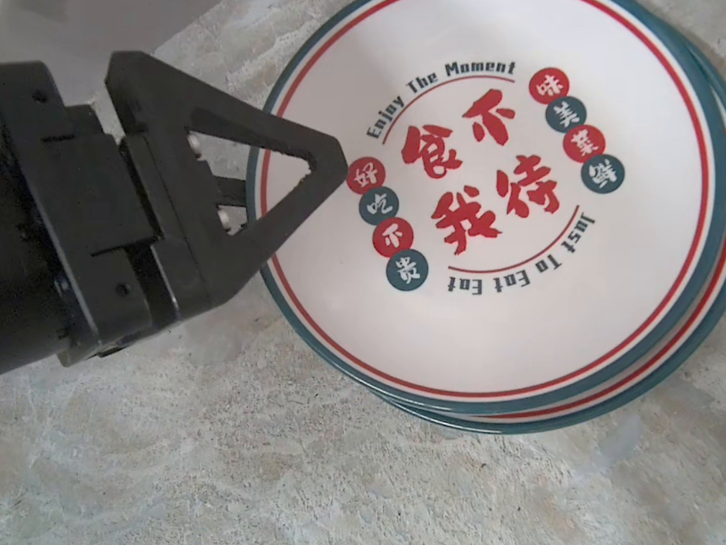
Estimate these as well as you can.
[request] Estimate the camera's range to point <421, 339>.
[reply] approximately 21.2 cm
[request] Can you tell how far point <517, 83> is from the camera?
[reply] approximately 24.3 cm
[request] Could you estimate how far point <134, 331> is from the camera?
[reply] approximately 13.8 cm
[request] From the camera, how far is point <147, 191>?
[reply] approximately 14.7 cm
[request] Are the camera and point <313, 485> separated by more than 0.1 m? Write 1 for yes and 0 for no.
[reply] 1
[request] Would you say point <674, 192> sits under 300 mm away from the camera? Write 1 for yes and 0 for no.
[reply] 1
